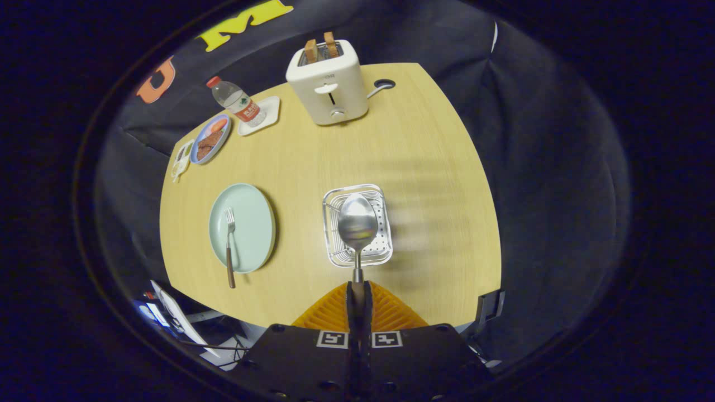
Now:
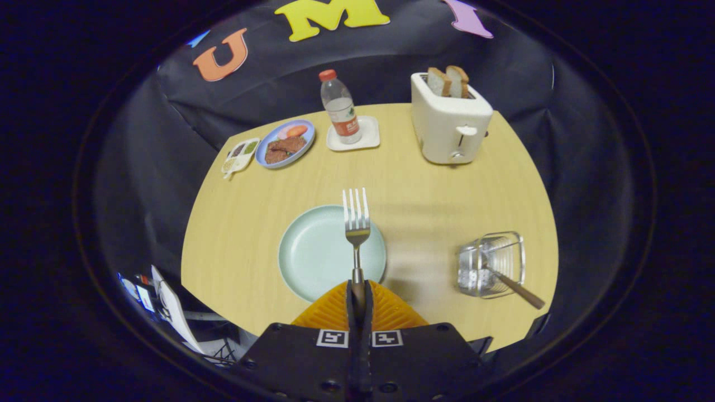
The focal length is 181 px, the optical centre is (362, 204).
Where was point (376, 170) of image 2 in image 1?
[272, 144]
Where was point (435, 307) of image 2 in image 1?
[335, 267]
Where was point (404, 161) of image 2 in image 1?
[296, 130]
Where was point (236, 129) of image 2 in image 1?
[180, 134]
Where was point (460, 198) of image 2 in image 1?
[347, 155]
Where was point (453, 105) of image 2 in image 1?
[311, 70]
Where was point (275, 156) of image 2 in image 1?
[203, 152]
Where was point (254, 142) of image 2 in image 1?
[191, 144]
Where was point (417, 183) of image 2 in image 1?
[305, 148]
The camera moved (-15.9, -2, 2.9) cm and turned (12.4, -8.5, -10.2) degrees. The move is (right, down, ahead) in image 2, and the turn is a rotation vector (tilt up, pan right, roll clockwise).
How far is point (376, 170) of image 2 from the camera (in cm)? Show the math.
Match in image 1: (272, 144)
Lens distortion: too large to triangulate
Depth: about 38.7 cm
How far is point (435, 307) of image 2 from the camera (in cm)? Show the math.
Match in image 1: (335, 267)
Lens distortion: too large to triangulate
Depth: about 23.9 cm
